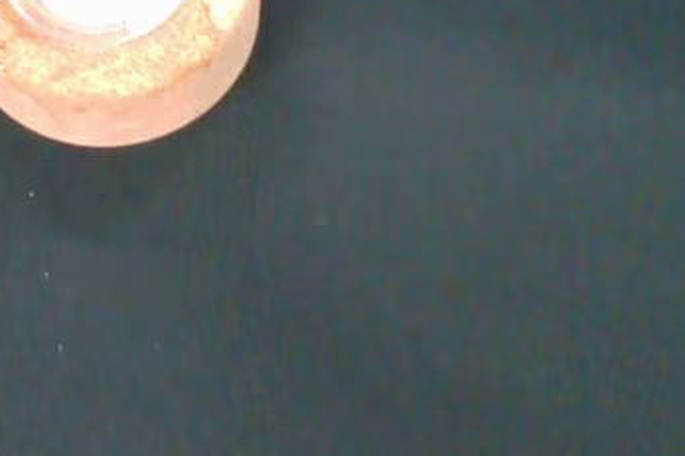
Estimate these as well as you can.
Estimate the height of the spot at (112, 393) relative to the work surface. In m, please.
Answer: 0.000 m
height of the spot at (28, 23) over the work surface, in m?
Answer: 0.031 m
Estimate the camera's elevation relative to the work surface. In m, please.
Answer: 0.283 m
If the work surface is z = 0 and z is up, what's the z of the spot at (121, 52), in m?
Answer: 0.029 m
